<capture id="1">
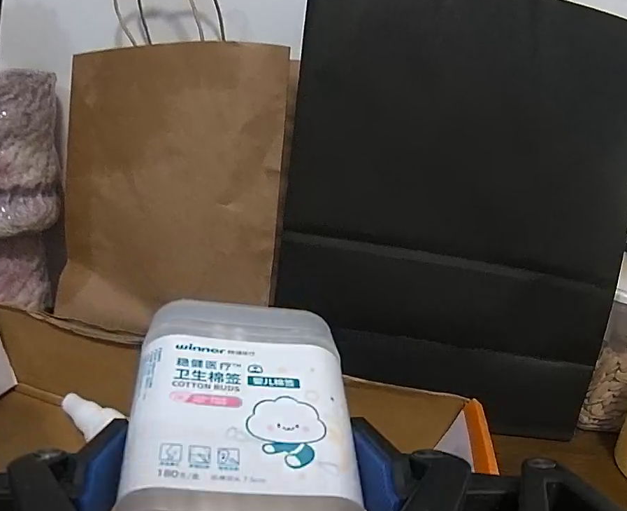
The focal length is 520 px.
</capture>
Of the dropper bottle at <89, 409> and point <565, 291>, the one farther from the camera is point <565, 291>.
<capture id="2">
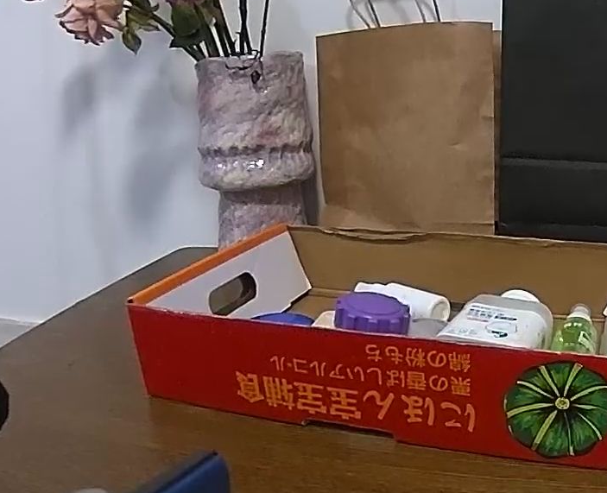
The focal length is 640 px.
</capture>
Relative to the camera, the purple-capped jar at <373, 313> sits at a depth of 43.2 centimeters.
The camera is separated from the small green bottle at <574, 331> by 41.5 centimeters.
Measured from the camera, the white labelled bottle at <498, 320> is 40.2 centimeters away.
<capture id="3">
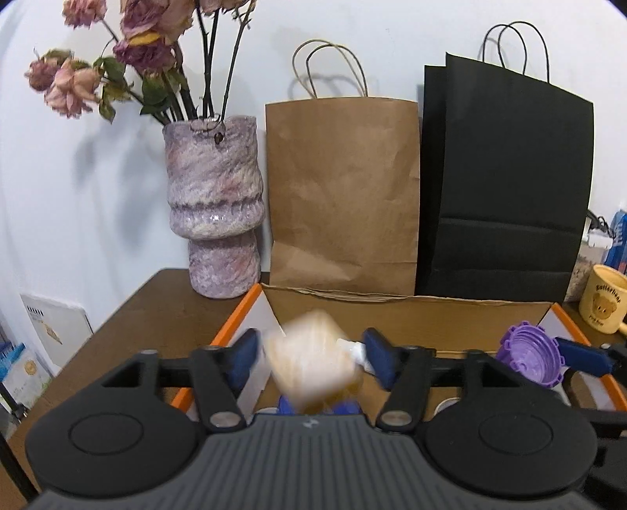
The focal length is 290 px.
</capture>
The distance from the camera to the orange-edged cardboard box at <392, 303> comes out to 27.2 centimeters.
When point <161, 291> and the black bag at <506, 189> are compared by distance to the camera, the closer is the black bag at <506, 189>.
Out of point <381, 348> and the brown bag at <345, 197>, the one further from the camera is the brown bag at <345, 197>.
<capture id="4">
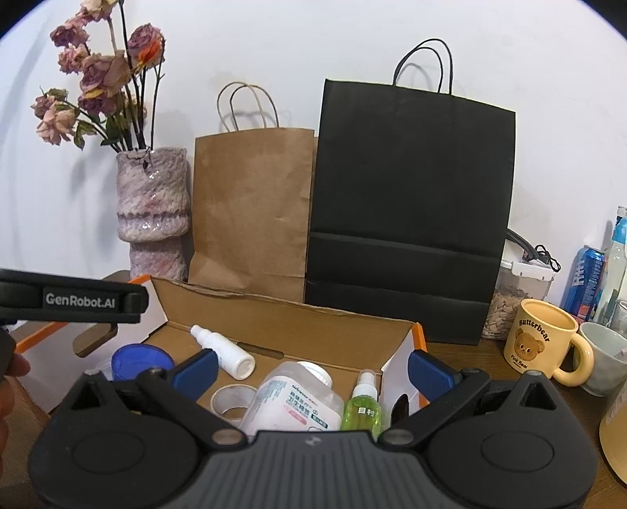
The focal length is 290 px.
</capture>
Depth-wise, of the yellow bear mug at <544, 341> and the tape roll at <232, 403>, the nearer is the tape roll.
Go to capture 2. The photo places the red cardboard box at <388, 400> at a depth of 35.1 centimeters.
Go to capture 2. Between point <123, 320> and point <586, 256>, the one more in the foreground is point <586, 256>.
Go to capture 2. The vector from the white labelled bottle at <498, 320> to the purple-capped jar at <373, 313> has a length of 8.5 centimeters.
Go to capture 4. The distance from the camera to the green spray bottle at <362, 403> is 21.8 centimeters.
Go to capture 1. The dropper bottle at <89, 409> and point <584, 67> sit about 39.8 centimeters from each other.
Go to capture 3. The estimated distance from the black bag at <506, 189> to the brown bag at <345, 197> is 20.7 centimeters.
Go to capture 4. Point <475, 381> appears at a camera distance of 7.8 centimeters.
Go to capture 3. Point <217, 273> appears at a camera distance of 37.6 centimeters.
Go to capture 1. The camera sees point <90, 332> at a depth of 30.2 centimeters.
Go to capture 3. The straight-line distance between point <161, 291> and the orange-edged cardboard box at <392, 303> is 33.8 centimeters.
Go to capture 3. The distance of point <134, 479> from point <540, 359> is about 21.8 centimeters.
